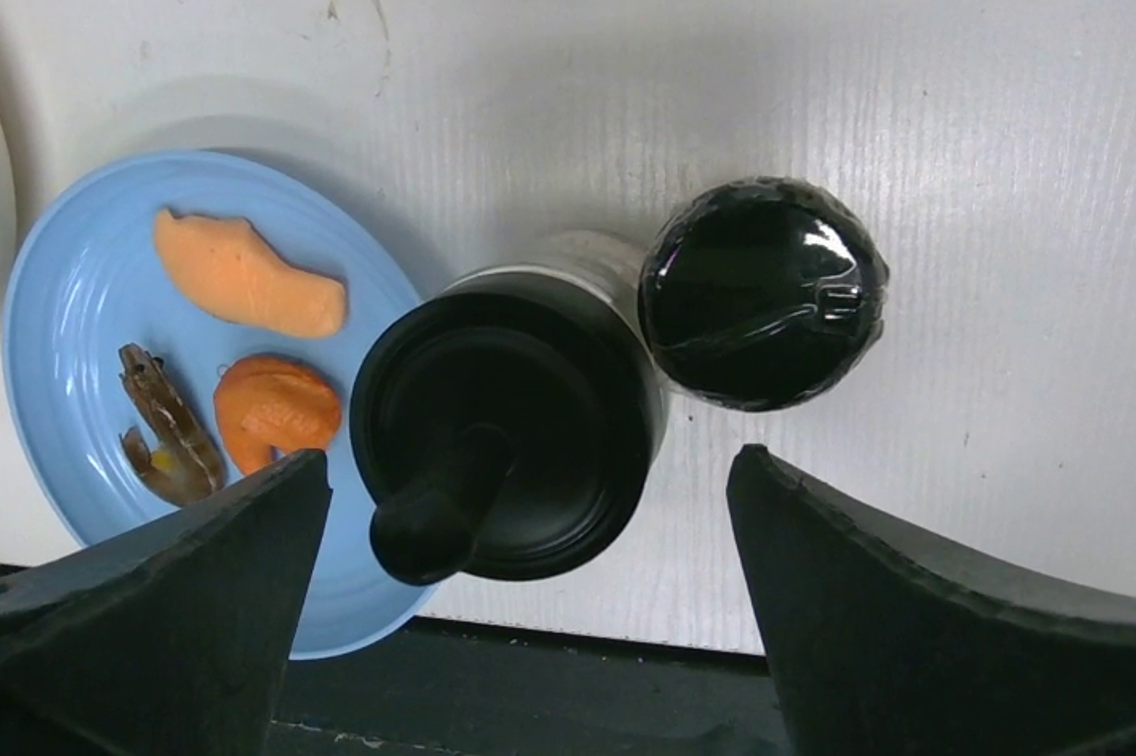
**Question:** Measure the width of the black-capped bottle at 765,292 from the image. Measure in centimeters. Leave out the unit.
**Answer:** 4.0

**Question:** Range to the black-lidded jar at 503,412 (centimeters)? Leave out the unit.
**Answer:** 13.0

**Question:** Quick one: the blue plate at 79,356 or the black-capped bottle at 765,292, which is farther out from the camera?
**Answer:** blue plate

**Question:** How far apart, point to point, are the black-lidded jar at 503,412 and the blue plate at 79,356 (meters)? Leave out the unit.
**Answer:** 0.244

